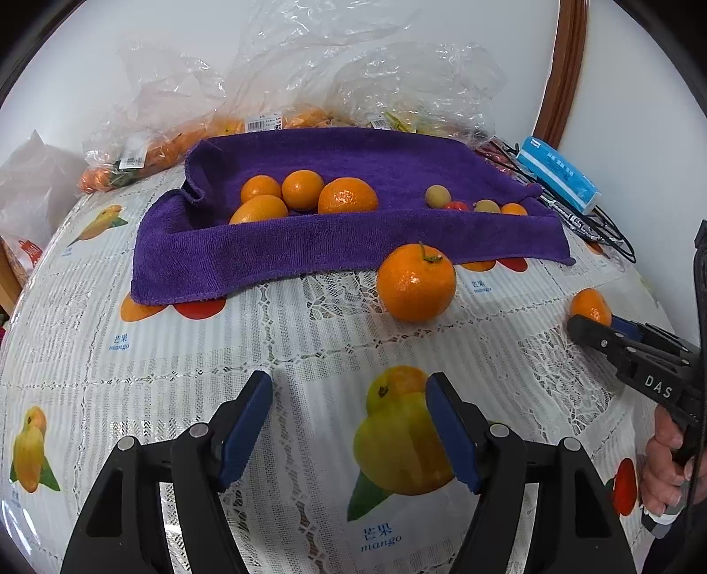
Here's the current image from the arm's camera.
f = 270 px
From the camera's viewpoint, the farther of the orange at <416, 284> and the tan speckled round fruit at <438, 196> is the tan speckled round fruit.
Side to side, the width of the orange at <416, 284> is about 4.2 centimeters.
Looking through the camera, the purple towel is about 12.9 centimeters away.
